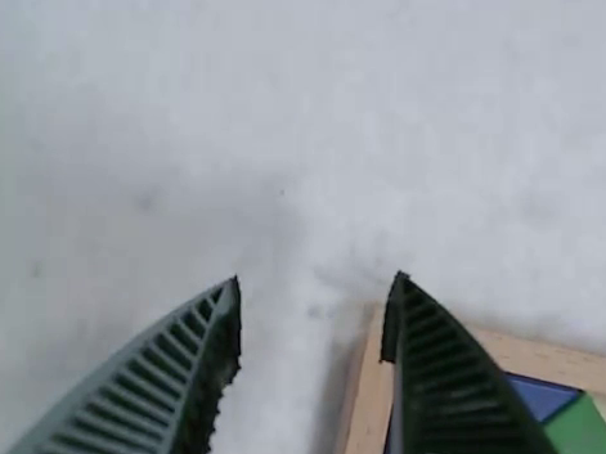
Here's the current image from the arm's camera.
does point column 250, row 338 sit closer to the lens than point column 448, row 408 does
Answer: no
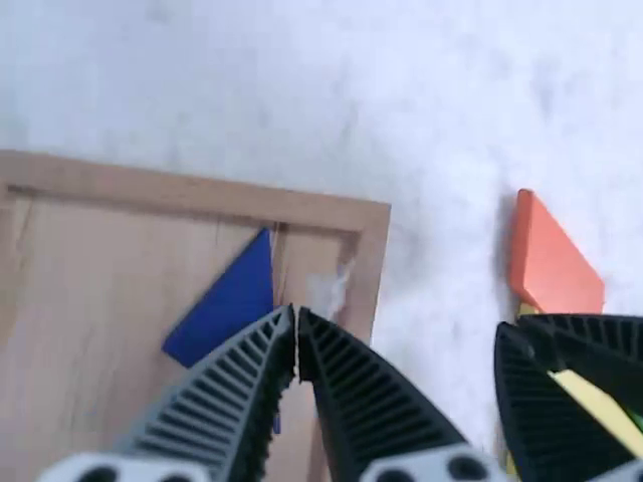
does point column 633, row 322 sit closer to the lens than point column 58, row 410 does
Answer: yes
